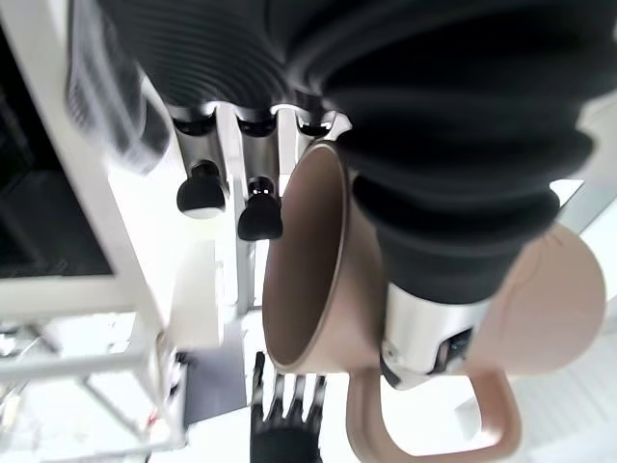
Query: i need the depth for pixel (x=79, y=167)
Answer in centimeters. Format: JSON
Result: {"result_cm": 31.5}
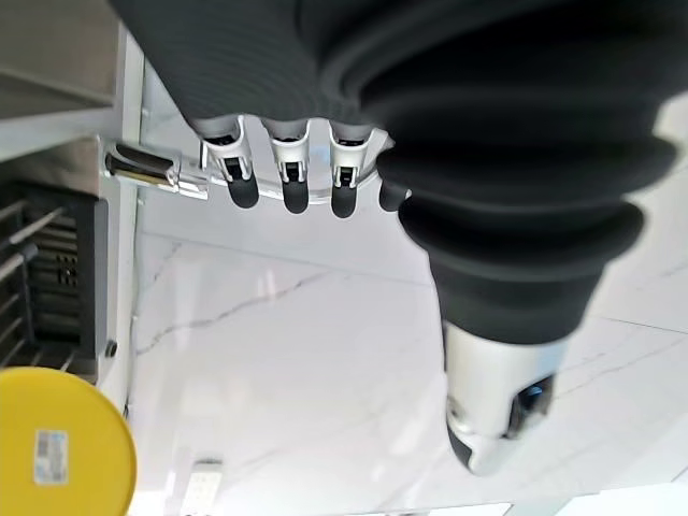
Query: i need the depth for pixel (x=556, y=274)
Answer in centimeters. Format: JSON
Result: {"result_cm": 6.1}
